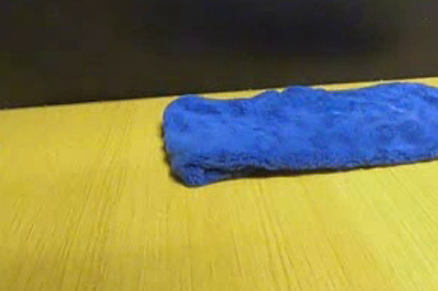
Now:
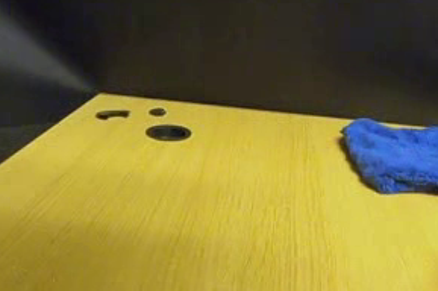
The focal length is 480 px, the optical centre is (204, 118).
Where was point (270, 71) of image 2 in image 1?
[73, 62]
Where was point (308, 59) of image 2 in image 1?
[110, 41]
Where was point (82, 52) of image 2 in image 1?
out of view
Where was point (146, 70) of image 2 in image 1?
out of view
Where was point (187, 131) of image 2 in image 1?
out of view
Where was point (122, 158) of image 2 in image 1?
out of view
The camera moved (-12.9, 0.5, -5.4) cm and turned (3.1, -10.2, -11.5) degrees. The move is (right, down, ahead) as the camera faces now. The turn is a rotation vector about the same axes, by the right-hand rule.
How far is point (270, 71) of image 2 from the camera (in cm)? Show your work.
In image 1: (73, 62)
Lens distortion: too large to triangulate
Depth by eye ≈ 63.7 cm
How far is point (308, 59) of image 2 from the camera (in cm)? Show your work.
In image 1: (110, 41)
Lens distortion: too large to triangulate
Depth by eye ≈ 62.0 cm
